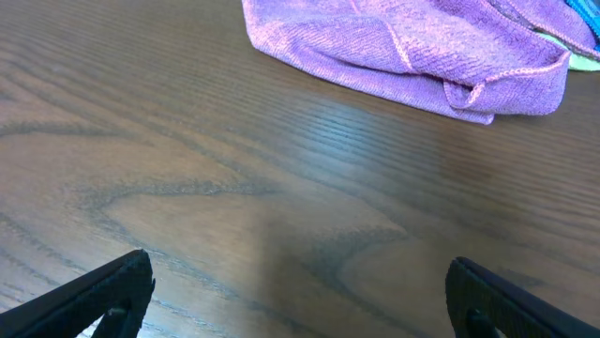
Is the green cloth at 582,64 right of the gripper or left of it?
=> Right
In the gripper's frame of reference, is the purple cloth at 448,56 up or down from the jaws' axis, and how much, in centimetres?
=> 5.5 centimetres up
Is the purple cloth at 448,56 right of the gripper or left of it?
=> Right
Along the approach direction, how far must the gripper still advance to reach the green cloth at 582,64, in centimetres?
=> 18.0 centimetres
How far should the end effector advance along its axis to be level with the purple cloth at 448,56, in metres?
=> 0.131 metres
